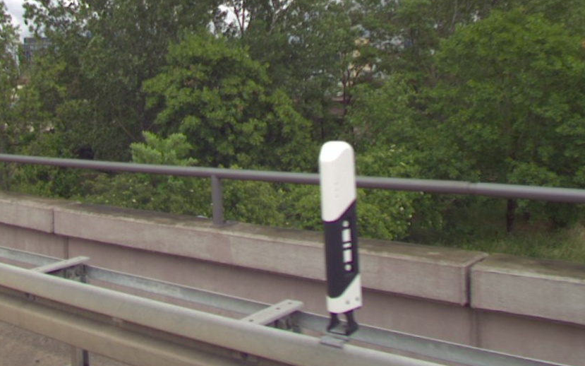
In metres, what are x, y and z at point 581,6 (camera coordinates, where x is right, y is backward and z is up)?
(25.45, -67.92, 15.62)

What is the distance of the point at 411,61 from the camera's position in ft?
188

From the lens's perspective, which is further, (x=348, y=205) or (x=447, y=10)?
(x=447, y=10)

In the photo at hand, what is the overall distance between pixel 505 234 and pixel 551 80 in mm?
11526

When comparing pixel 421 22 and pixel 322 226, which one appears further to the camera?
pixel 421 22

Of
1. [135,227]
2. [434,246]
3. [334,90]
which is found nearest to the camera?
[135,227]

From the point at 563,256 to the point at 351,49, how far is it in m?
18.9

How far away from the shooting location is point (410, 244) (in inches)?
1575

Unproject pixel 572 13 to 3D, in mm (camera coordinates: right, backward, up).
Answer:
(22033, -60679, 13356)

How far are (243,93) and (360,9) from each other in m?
28.7

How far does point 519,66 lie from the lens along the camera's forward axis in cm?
3533

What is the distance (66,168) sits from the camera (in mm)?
40664

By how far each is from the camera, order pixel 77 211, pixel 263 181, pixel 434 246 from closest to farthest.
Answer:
pixel 77 211, pixel 263 181, pixel 434 246

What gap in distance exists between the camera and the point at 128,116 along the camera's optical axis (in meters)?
45.3

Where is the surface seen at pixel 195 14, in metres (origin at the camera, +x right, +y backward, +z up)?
(-5.39, -38.67, 9.13)

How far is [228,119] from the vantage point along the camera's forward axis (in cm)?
3314

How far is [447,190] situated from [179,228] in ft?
49.6

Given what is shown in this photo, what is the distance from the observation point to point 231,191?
97.5 feet

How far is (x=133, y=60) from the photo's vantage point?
38797 millimetres

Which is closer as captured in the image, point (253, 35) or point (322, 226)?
point (322, 226)

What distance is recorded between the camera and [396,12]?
179 feet

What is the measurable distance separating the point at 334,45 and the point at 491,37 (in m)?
9.79

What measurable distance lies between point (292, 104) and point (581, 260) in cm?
1639
